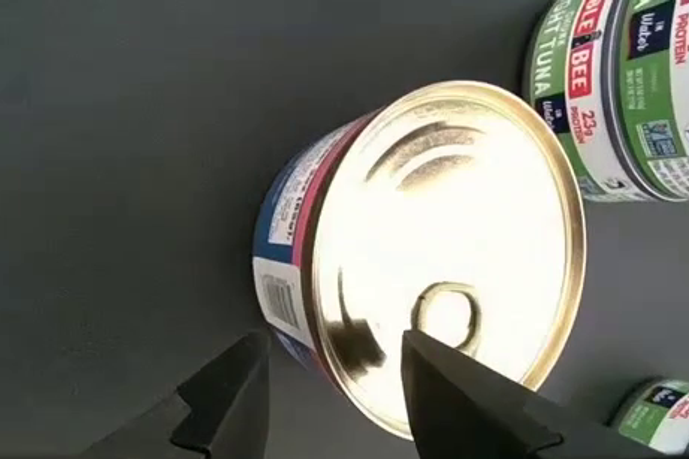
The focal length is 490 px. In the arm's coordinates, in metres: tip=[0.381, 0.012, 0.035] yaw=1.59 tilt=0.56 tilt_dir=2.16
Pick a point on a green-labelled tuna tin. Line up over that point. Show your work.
Green-labelled tuna tin: at (677, 416)
Going straight down, the gripper lands at: (332, 358)
Offset right in the image ≈ 0.179 m
Offset up in the image ≈ -0.047 m
Image right, in the arm's axes = (cos(yaw), sin(yaw)) = (cos(1.59), sin(1.59)) = (-0.019, 1.000)
Image up, in the arm's axes = (-sin(yaw), cos(yaw)) = (-1.000, -0.019)
Move = offset right * image right + offset up * image up = 0.179 * (-0.019, 1.000) + (-0.047) * (-1.000, -0.019) = (0.044, 0.180) m
New position = tip + move = (0.381, 0.012) + (0.044, 0.180) = (0.425, 0.192) m
Distance to move = sqrt(0.044^2 + 0.180^2) = 0.185 m
Already lined up (within 0.02 m)? 0.185 >= 0.02, so no
